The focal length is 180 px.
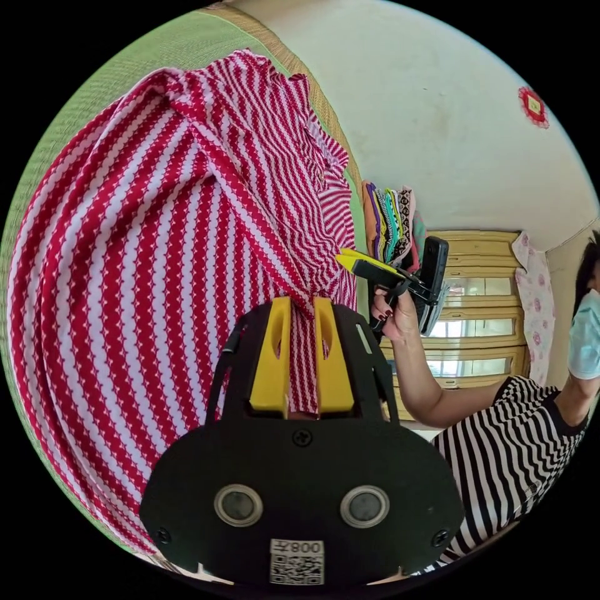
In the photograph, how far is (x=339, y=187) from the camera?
354 millimetres

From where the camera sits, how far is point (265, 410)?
0.204ft

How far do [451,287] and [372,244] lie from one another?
3.346 feet

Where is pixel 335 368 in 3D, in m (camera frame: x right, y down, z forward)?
(0.015, 0.028, 0.076)

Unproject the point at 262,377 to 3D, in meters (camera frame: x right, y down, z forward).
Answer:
(-0.018, 0.031, 0.072)

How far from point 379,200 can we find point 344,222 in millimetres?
576

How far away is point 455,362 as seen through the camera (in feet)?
3.70

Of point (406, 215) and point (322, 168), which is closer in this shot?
point (322, 168)

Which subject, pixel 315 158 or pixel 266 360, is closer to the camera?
pixel 266 360

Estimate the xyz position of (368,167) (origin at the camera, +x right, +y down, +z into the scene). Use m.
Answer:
(0.336, -0.715, 0.702)

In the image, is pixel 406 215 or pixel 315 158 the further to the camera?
pixel 406 215

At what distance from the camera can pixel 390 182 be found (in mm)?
790

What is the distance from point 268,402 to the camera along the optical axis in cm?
6.3

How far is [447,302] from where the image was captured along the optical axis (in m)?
1.18

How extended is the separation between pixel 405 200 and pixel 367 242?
327 millimetres

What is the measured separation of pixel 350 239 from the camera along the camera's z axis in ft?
1.30

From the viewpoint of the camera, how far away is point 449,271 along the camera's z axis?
114.9 cm

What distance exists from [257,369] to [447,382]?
1777mm

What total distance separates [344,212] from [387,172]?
0.70 metres

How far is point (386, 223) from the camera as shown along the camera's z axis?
2.374 ft

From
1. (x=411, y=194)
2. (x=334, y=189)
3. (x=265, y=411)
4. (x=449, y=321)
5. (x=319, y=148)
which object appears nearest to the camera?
(x=265, y=411)

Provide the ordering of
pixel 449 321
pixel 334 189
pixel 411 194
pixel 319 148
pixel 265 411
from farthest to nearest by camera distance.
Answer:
pixel 449 321, pixel 411 194, pixel 334 189, pixel 319 148, pixel 265 411

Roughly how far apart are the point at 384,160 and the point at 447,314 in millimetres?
1244
